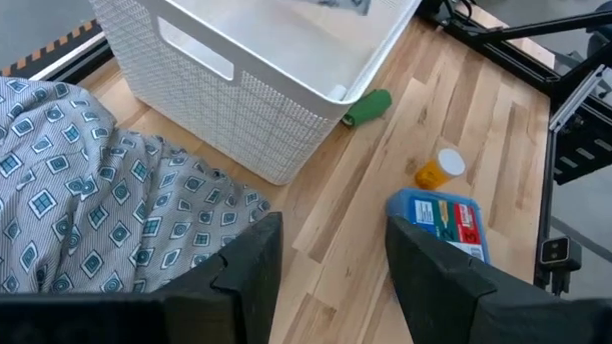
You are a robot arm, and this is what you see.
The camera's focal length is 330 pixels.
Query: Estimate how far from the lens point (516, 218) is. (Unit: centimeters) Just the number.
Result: 54.8
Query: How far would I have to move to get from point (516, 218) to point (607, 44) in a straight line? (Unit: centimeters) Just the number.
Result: 41.5
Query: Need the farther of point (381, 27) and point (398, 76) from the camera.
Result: point (398, 76)
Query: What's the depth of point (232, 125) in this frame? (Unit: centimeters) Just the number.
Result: 36.9
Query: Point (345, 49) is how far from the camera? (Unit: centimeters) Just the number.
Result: 58.6
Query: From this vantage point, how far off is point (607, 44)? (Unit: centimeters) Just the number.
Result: 63.0
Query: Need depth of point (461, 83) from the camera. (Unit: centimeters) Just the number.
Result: 67.3
